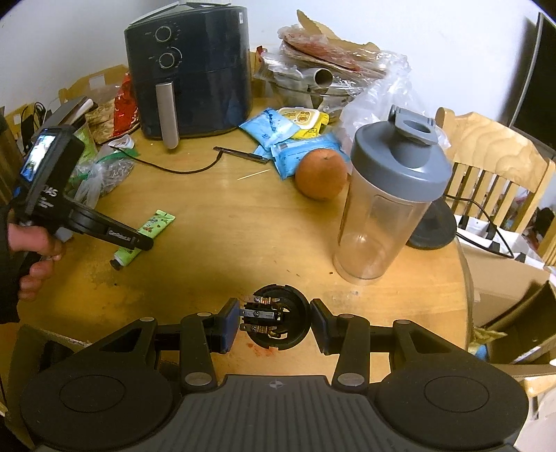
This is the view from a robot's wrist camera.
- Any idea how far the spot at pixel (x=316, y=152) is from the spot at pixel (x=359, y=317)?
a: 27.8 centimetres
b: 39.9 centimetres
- a
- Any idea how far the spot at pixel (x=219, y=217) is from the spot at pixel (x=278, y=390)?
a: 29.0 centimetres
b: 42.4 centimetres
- a
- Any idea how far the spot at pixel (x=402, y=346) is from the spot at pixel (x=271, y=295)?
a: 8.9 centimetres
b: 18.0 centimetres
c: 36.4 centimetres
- a
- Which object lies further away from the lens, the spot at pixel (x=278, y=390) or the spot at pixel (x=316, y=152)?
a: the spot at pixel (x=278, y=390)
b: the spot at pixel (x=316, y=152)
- b
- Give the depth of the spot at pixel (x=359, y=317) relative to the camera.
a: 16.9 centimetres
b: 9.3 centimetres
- b
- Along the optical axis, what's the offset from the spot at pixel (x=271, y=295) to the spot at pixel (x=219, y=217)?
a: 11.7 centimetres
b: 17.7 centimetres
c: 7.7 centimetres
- b
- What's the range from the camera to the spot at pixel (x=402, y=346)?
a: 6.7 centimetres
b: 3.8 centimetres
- a
